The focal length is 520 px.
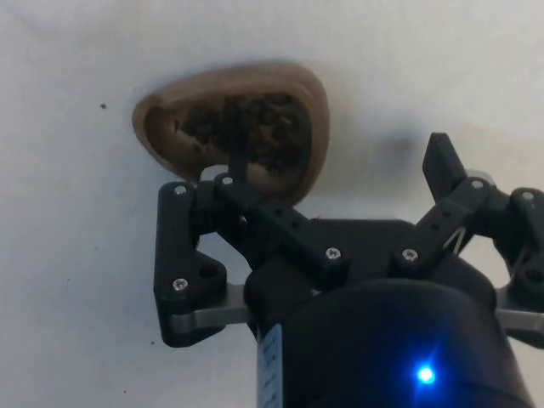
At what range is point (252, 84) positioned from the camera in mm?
237

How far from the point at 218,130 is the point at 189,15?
5.6 cm

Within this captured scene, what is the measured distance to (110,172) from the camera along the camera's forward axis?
0.29 m

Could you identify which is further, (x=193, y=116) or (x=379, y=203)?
(x=379, y=203)

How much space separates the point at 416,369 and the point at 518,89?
0.19 m

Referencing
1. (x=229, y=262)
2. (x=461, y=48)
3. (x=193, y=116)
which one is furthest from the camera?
(x=229, y=262)

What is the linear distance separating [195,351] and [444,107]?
0.24 metres

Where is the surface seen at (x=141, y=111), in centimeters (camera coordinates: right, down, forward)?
(-6.3, -4.8, 24.8)

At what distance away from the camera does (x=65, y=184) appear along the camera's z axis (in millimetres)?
296

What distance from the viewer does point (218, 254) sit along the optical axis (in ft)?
1.05

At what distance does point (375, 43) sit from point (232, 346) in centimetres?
23.2

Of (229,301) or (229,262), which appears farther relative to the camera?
(229,262)

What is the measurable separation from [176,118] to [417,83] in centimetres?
11.9

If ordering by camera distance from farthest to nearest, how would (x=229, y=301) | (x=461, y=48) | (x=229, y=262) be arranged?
(x=229, y=262) > (x=461, y=48) > (x=229, y=301)

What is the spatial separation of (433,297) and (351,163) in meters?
0.17

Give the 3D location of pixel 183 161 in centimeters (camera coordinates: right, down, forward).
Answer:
(-4.7, -2.7, 26.9)

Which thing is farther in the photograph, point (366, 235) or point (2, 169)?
point (2, 169)

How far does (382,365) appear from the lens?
0.336ft

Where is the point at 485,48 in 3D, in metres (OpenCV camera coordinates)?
(0.095, -0.074, 0.234)

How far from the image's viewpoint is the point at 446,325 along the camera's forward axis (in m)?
0.11

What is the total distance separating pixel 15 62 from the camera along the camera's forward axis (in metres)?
0.25

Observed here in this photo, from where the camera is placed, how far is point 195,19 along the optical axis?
235 millimetres

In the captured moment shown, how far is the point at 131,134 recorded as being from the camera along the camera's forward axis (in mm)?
273
